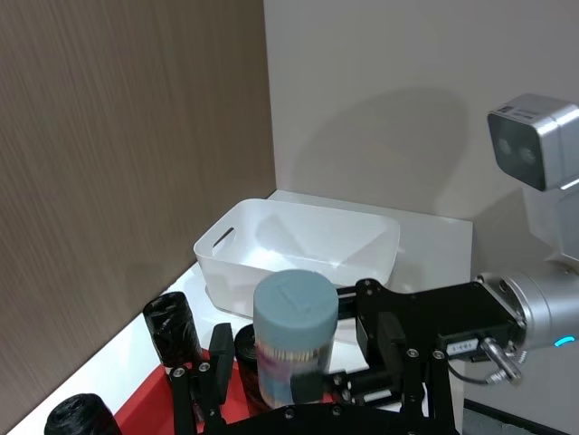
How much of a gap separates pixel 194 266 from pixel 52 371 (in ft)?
0.910

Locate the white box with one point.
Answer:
(231, 277)

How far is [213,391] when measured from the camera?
149mm

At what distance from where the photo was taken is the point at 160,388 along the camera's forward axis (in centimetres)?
40.5

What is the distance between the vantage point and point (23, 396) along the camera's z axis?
0.434 metres

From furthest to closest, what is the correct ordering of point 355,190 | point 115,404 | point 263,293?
point 355,190 → point 115,404 → point 263,293

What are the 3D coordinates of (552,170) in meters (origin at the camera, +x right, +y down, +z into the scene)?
(0.139, -0.022, 0.187)

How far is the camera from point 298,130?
0.860 metres

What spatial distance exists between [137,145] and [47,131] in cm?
13.1

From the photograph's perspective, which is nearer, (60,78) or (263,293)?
(263,293)

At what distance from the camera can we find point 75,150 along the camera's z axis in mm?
445

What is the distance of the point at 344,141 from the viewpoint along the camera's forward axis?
82.1 centimetres

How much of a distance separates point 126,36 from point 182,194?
26.0 cm

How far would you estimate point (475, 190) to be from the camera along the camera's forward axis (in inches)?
29.19

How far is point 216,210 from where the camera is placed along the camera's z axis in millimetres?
739

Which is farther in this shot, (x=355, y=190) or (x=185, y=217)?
(x=355, y=190)

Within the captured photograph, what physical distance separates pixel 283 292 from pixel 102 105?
405 mm

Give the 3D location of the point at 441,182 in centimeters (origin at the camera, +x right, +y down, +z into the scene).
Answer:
(32.3, -6.4, 76.5)
